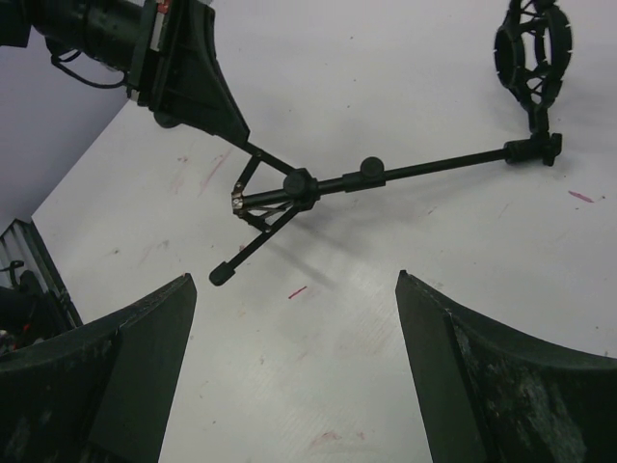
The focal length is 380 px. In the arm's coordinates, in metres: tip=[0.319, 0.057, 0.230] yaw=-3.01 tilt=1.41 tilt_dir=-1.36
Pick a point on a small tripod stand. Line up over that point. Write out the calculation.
Small tripod stand: pixel (538, 18)
Where the gripper would land: (415, 371)
Offset right in the image ≈ 0.156 m
Offset up in the image ≈ 0.242 m
Image right, in the arm's axes = (cos(yaw), sin(yaw)) = (cos(-3.01), sin(-3.01)) = (-0.991, -0.131)
Image up, in the arm's axes = (-sin(yaw), cos(yaw)) = (0.131, -0.991)
Move = offset right × image right + offset up × image up = 0.156 × (-0.991, -0.131) + 0.242 × (0.131, -0.991) = (-0.123, -0.260) m
New position = tip + move = (0.319, 0.057) + (-0.123, -0.260) = (0.196, -0.203) m
Distance to move = √((-0.123)² + (-0.260)²) = 0.288 m
Already lined up (within 0.02 m)? 0.288 ≥ 0.02, so no
